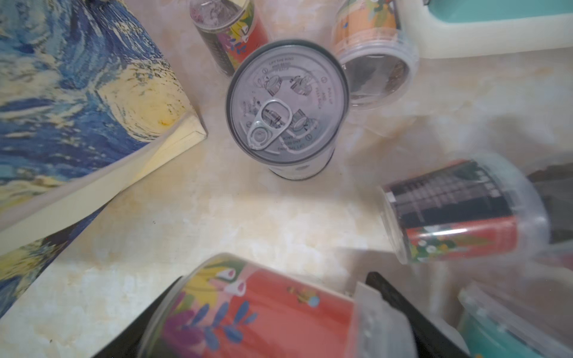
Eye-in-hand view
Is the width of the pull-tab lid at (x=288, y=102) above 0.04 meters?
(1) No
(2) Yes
(2)

